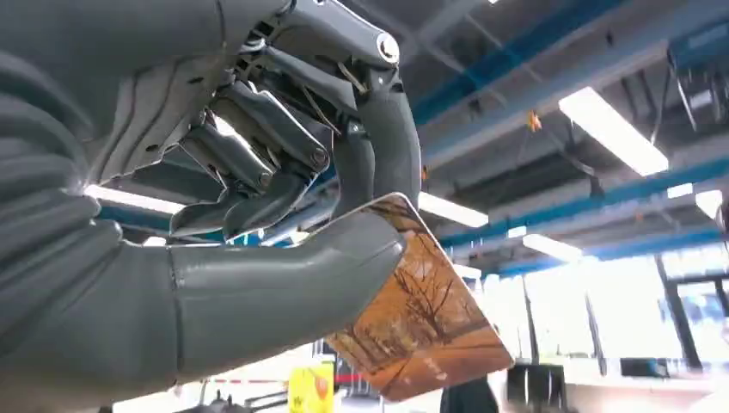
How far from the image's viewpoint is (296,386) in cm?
48.3
